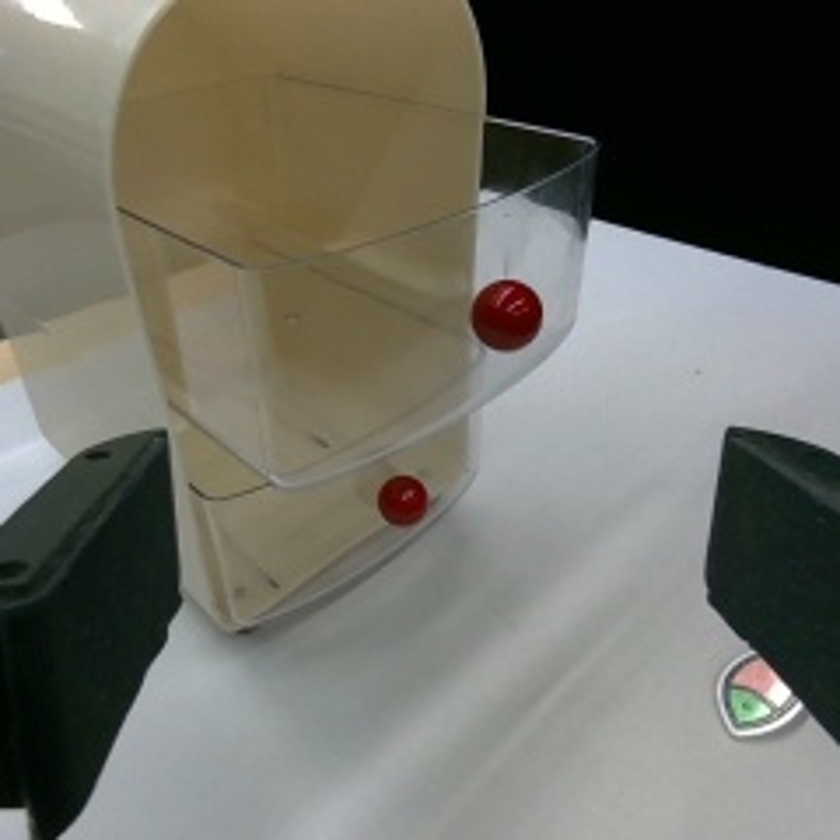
* **the small sticker at 761,708 camera distance (millimeters):** 244
* **the red knob at 509,302 measured width (millimeters):** 16
* **straight-line distance the small sticker at 761,708 to the red knob at 509,302 (millimeters):** 165
* **depth reading for the red knob at 509,302 (millimeters):** 180
